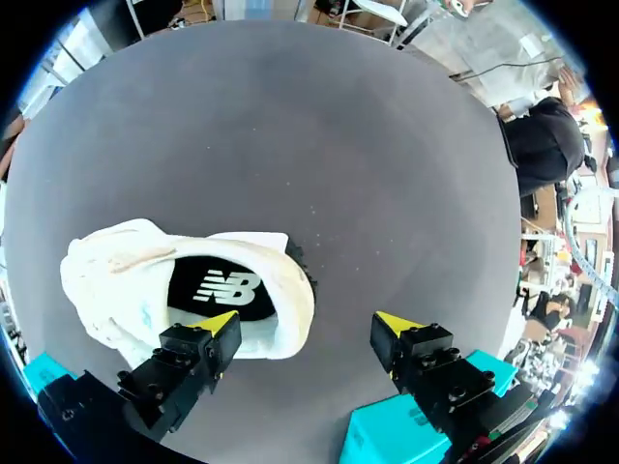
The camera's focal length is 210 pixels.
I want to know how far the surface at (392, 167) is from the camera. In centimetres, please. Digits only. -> 23.3
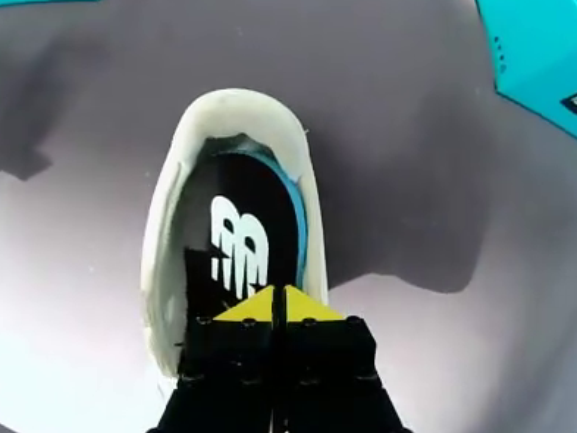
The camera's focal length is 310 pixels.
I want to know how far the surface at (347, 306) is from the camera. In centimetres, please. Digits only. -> 21.8
